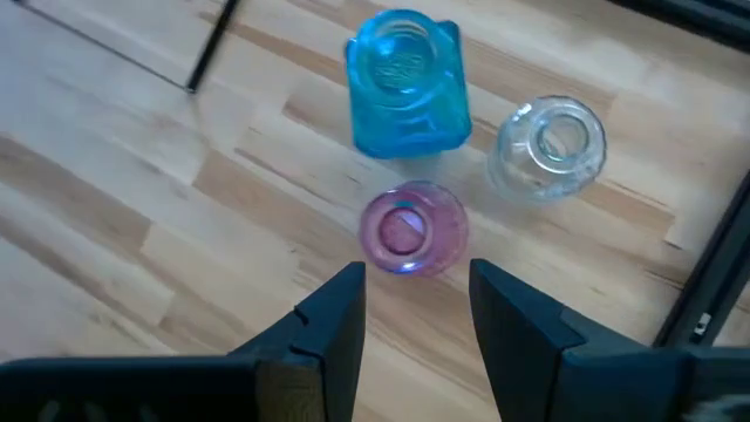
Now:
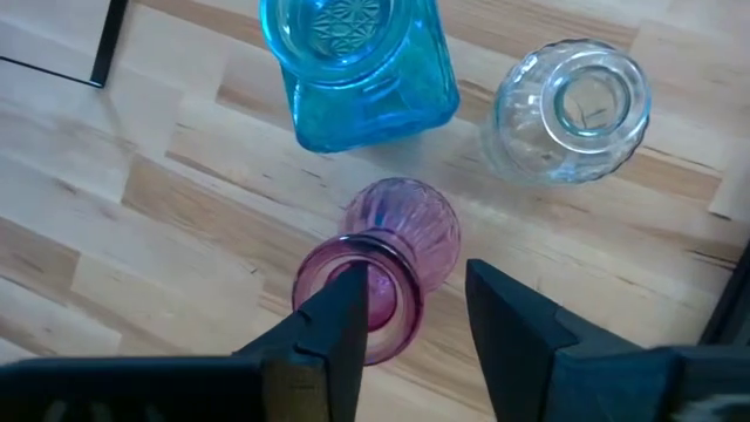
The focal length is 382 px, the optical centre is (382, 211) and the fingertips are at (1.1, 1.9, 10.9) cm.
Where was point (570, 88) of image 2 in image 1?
[548, 127]
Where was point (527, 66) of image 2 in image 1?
[523, 110]
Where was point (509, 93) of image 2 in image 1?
[508, 128]
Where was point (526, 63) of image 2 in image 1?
[522, 108]
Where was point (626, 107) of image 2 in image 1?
[586, 143]
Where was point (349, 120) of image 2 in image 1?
[393, 134]
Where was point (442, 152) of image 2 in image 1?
[457, 171]
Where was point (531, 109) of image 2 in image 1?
[522, 140]
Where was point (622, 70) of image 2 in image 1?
[584, 118]
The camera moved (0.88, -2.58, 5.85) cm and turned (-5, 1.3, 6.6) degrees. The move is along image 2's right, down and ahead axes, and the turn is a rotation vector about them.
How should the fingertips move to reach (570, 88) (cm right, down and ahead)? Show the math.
Match in image 1: (548, 127)
Lens distortion: small
With the camera's turn undone = (548, 127) rotated by (5, -1.3, -6.6) degrees = (529, 74)
Shift in x = 529 − 570 = -41 px
Pixels from centre = 529 − 382 = 147 px
Depth = (focal length × move right − pixels from centre × move ahead) ÷ shift = (382 × 0.88 − 147 × 5.85) ÷ (-41) = (336.16 − 859.95) ÷ (-41) = -523.79 ÷ (-41) = 12.8 cm
Right of the camera = (x − centre x) × depth ÷ focal length = (570 − 382) × 12.8 ÷ 382 = 6.3 cm
Down from the camera = (y − centre y) × depth ÷ focal length = (88 − 211) × 12.8 ÷ 382 = -4.1 cm
Offset = (right, down, depth) − fingertips = (6.3, -4.1, 12.8) − (1.1, 1.9, 10.9) = (5.2, -6.0, 1.9) cm
If I closed now, would that point be between the fingertips? no
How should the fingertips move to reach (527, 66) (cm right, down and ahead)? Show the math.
Match in image 1: (523, 110)
Lens distortion: small
With the camera's turn undone = (523, 110) rotated by (5, -1.3, -6.6) degrees = (503, 59)
Shift in x = 503 − 527 = -24 px
Pixels from centre = 503 − 382 = 121 px
Depth = (focal length × move right − pixels from centre × move ahead) ÷ shift = (382 × 0.88 − 121 × 5.85) ÷ (-24) = (336.16 − 707.85) ÷ (-24) = -371.69 ÷ (-24) = 15.5 cm
Right of the camera = (x − centre x) × depth ÷ focal length = (527 − 382) × 15.5 ÷ 382 = 5.9 cm
Down from the camera = (y − centre y) × depth ÷ focal length = (66 − 211) × 15.5 ÷ 382 = -5.9 cm
Offset = (right, down, depth) − fingertips = (5.9, -5.9, 15.5) − (1.1, 1.9, 10.9) = (4.8, -7.8, 4.6) cm
If I closed now, would that point be between the fingertips? no
